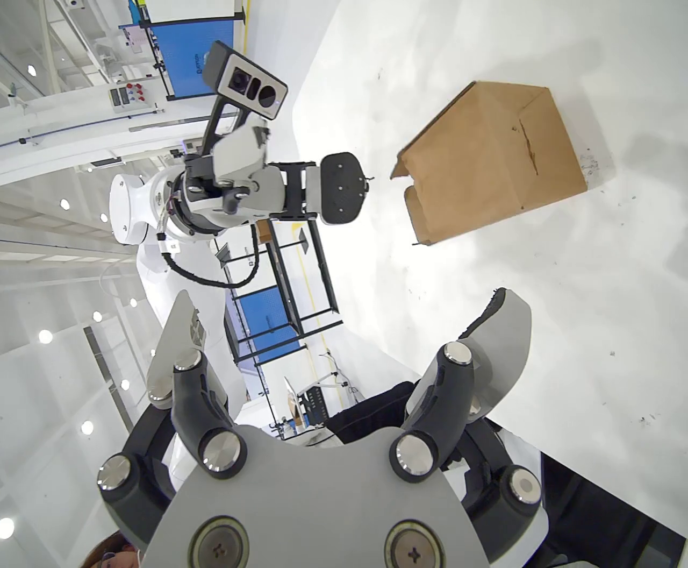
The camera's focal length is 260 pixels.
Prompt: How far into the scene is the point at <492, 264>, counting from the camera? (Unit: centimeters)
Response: Roughly 26.5 centimeters.

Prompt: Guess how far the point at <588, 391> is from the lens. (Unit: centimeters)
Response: Roughly 20.1 centimeters.

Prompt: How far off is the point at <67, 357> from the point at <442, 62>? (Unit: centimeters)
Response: Roughly 473.1 centimeters.

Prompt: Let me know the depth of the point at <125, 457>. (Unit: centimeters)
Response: Roughly 6.7 centimeters.

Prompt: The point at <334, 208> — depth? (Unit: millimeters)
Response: Roughly 220 millimeters.

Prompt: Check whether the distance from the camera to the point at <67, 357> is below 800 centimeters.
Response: Yes.

